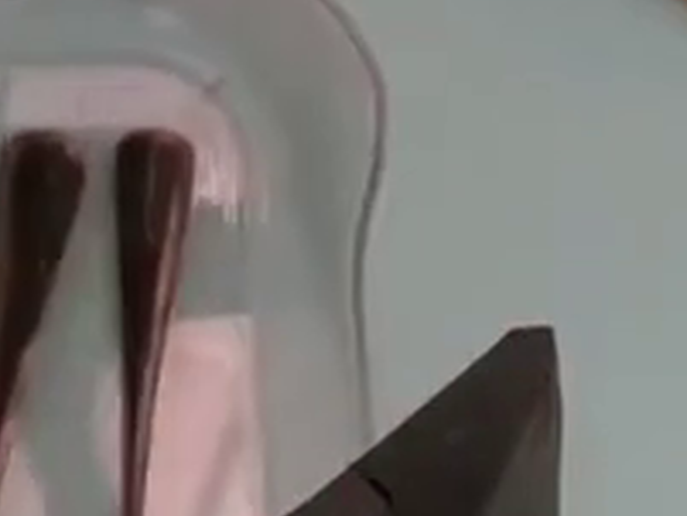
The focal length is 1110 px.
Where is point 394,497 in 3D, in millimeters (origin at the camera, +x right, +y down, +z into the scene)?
(4, 16, 74)

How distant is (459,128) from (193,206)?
2.93 inches

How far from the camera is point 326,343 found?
308 millimetres

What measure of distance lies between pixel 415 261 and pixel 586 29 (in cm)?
8.5

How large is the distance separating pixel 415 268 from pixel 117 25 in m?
0.098

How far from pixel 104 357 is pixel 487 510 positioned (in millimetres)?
233

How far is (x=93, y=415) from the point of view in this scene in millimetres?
297

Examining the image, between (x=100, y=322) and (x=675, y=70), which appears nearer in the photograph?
(x=100, y=322)

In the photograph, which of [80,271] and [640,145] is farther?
[640,145]

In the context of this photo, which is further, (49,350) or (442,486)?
(49,350)

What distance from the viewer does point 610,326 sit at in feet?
1.072

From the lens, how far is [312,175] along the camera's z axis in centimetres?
30.5

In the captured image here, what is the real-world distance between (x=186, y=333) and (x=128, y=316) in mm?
15

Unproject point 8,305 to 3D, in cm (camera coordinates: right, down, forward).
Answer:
(-7.7, 1.1, 29.1)

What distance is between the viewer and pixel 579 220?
322 millimetres

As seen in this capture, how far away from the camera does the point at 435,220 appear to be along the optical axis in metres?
0.313

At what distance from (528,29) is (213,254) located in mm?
107

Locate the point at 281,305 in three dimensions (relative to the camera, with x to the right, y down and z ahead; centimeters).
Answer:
(-1.4, 1.2, 30.5)

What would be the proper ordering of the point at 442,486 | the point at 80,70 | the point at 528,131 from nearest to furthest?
the point at 442,486 → the point at 80,70 → the point at 528,131

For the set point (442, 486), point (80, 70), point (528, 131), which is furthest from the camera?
point (528, 131)

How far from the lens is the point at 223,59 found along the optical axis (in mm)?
298

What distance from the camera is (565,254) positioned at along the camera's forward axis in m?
0.322

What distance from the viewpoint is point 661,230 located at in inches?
12.92
